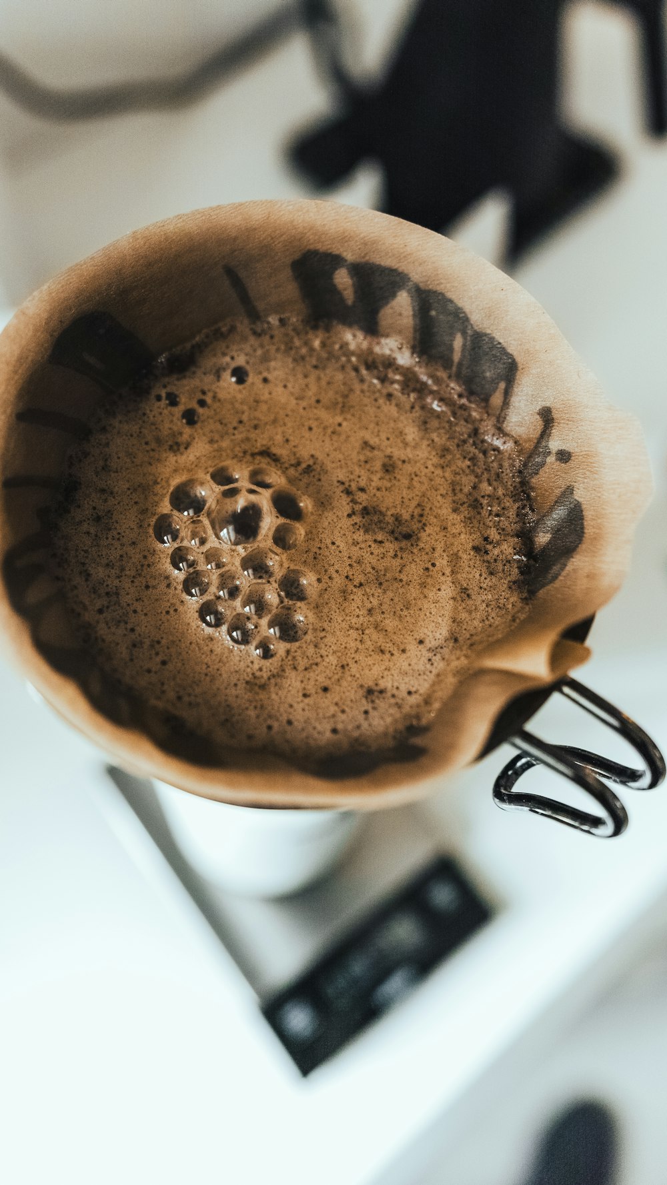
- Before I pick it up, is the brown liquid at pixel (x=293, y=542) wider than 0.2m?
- no
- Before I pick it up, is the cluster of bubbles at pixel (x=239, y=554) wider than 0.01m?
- yes
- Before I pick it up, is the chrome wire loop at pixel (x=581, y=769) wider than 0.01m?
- yes
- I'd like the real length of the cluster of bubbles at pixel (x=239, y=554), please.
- approx. 3.7cm
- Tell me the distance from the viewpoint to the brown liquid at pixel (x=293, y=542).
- approx. 23.4cm
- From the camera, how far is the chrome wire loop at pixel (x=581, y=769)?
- approx. 19.3cm
